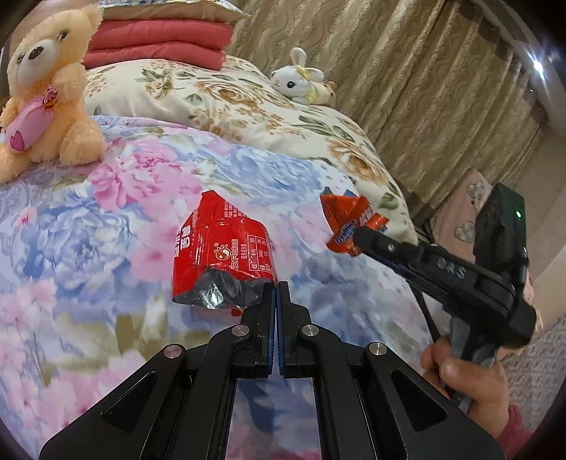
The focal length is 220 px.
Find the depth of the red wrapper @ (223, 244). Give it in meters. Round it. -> The depth is 0.12 meters.
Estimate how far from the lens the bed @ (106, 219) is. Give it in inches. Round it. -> Somewhere near 6 inches.
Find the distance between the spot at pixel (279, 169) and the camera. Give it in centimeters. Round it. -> I'd say 32 centimeters.
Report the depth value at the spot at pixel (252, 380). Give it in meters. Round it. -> Estimated at 0.12 meters.
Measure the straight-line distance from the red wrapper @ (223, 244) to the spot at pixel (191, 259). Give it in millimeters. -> roughly 20 millimeters
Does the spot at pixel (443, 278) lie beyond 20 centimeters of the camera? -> no
